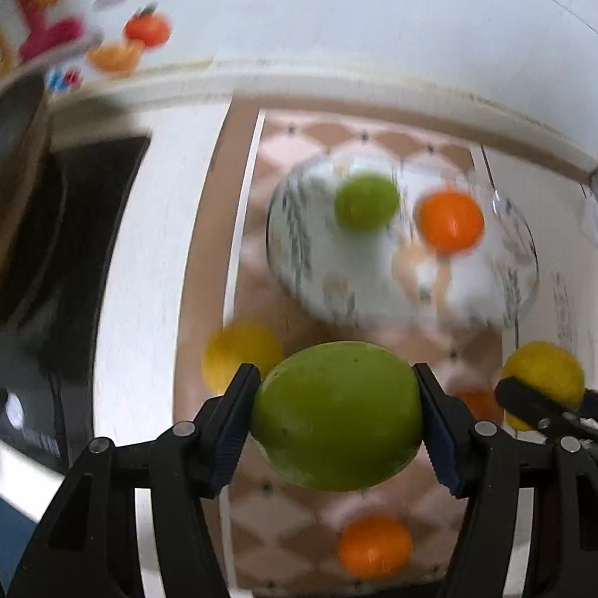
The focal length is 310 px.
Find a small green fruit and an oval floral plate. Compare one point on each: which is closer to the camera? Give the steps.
Small green fruit: at (365, 202), depth ≈ 23.8 cm
Oval floral plate: at (310, 268), depth ≈ 26.2 cm
Depths: 23.8 < 26.2
Closer to the camera: small green fruit
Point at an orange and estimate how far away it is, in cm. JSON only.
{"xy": [373, 545], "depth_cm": 17.3}
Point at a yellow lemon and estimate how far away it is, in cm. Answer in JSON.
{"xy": [240, 353], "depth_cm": 19.1}
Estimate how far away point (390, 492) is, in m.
0.227
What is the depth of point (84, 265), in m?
0.240
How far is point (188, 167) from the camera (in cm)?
28.7
